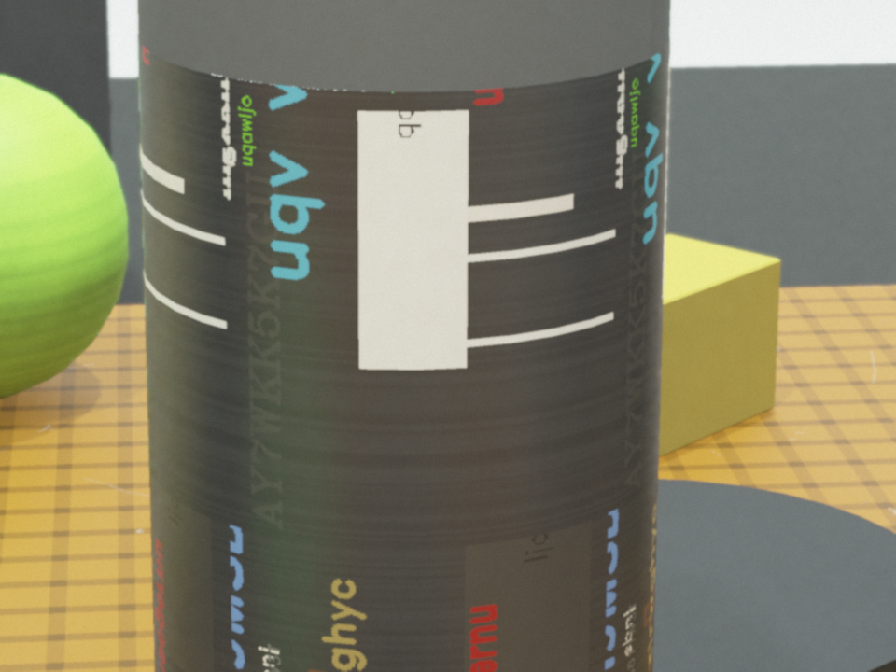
Is point (x=441, y=592) less than 900mm from the camera?
yes

Is point (x=429, y=206) less than 800mm from the camera?
yes

Is point (x=59, y=642) less than 200mm from the camera?
no

Is point (x=598, y=654) less than 810mm from the camera?
yes

